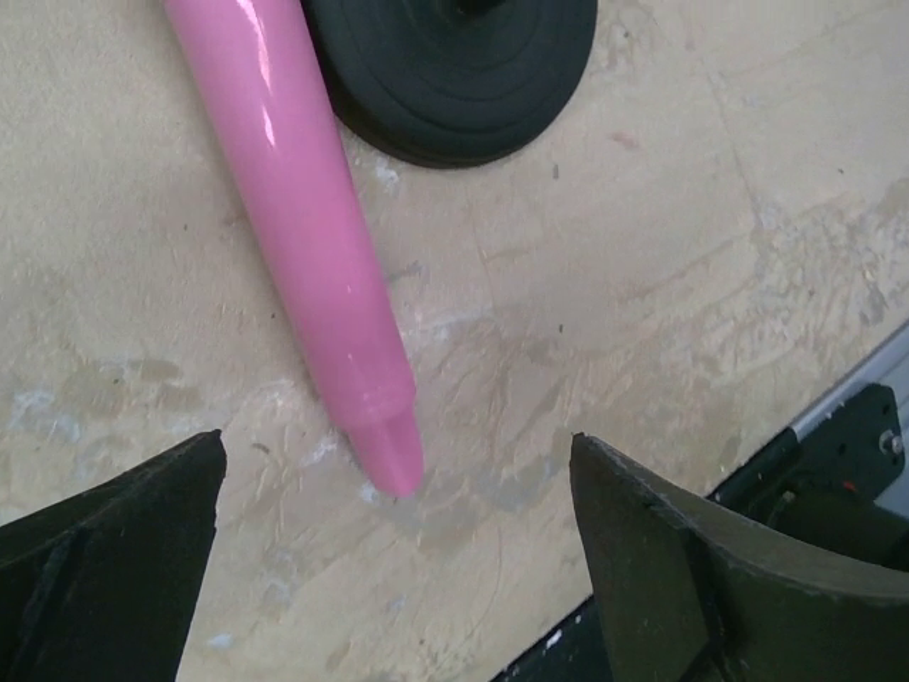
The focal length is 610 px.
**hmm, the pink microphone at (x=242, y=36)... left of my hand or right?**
From what I can see, left.

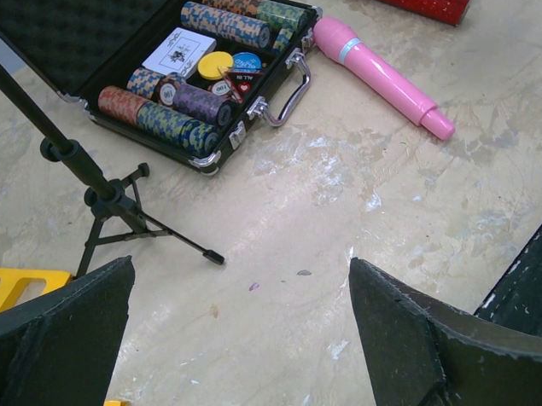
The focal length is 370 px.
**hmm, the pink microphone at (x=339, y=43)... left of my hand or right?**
From what I can see, right.

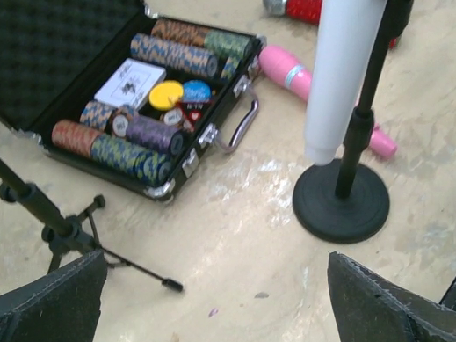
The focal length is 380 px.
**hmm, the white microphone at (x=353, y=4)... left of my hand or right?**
From what I can see, right.

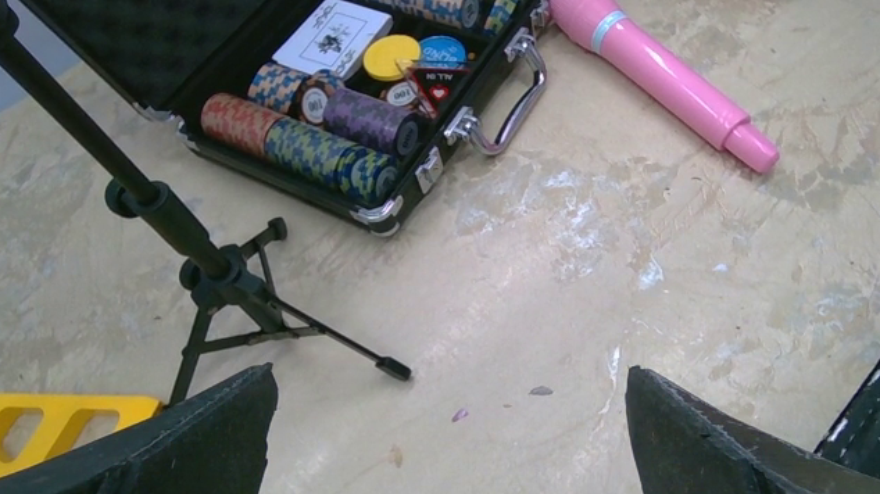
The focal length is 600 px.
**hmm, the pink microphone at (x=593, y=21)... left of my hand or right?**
From what I can see, right.

